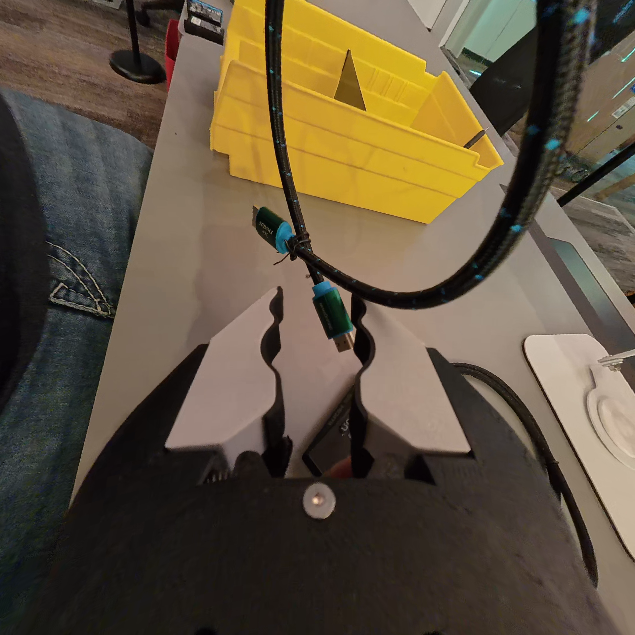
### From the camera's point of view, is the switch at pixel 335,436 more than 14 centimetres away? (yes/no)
yes

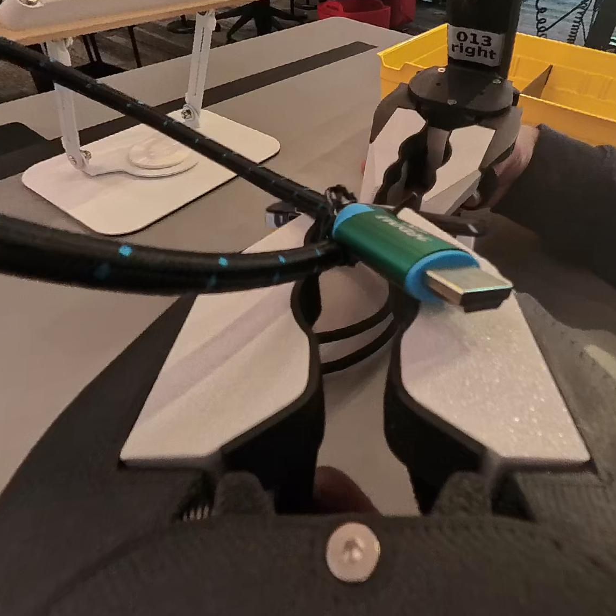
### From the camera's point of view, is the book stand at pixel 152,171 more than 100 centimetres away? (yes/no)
no

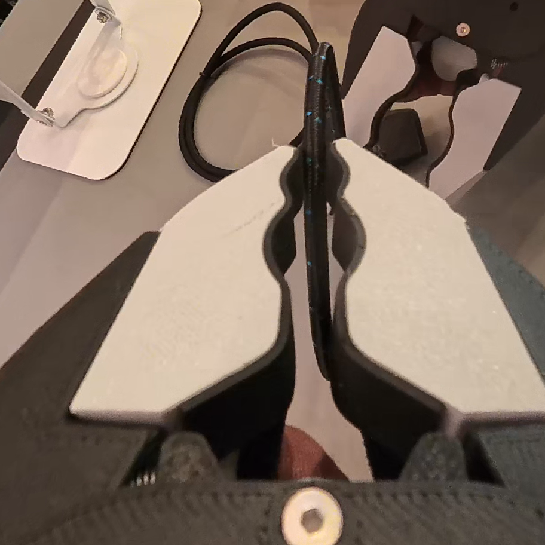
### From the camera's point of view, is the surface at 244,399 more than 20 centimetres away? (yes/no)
no

